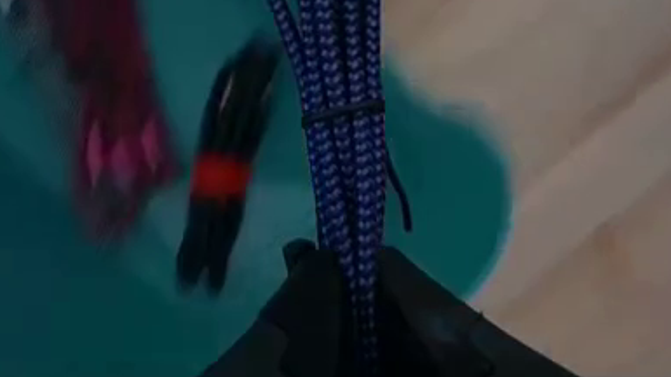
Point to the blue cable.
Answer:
(333, 51)

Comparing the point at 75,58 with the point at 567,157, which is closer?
the point at 75,58

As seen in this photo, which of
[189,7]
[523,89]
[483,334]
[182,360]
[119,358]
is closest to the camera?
[483,334]

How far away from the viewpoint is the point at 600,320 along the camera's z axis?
1.115 feet

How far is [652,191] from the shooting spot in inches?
12.95

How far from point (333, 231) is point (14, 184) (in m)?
0.230

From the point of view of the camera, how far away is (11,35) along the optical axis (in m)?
0.275

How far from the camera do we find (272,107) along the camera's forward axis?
0.971 ft

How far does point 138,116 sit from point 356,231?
0.711 ft

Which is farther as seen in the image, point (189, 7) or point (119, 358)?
point (189, 7)

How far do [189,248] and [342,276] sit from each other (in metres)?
0.218

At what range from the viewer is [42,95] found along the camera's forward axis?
0.281 meters

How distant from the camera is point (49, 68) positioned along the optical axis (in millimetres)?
278

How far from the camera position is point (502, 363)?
64 mm

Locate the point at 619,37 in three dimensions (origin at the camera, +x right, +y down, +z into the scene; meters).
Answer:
(0.154, -0.082, 0.312)

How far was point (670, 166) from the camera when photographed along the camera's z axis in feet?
1.074

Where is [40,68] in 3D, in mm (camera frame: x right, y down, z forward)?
(-151, -61, 278)
